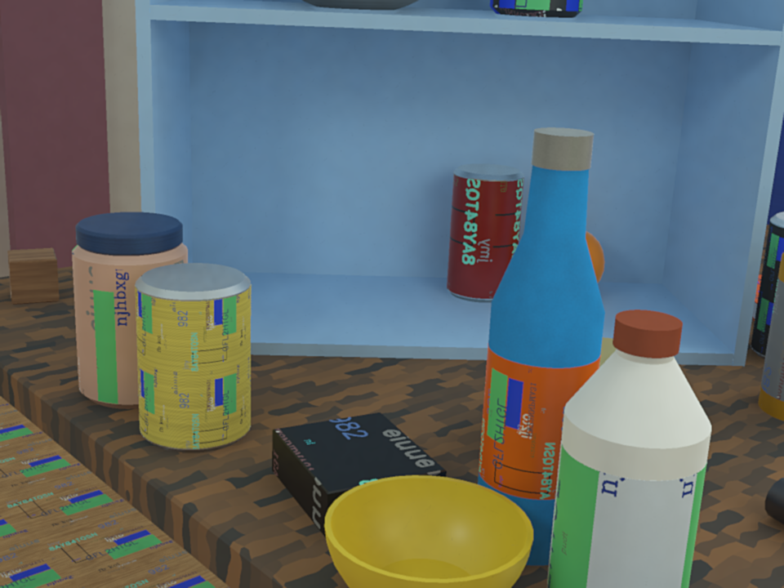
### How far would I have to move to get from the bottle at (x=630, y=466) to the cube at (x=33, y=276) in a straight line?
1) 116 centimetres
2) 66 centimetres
2) 66 centimetres

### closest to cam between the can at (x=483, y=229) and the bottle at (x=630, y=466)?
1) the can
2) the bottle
2) the bottle

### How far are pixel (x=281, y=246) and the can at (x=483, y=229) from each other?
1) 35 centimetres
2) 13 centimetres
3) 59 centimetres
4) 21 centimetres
4) 21 centimetres

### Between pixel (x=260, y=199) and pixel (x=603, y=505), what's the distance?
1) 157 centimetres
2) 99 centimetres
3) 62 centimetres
3) 62 centimetres

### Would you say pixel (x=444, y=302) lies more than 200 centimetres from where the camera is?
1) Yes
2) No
2) No

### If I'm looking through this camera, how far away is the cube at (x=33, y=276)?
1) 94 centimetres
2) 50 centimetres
1) 94 centimetres

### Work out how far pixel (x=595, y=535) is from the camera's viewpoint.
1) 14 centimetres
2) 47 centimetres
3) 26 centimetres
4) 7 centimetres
2) 47 centimetres

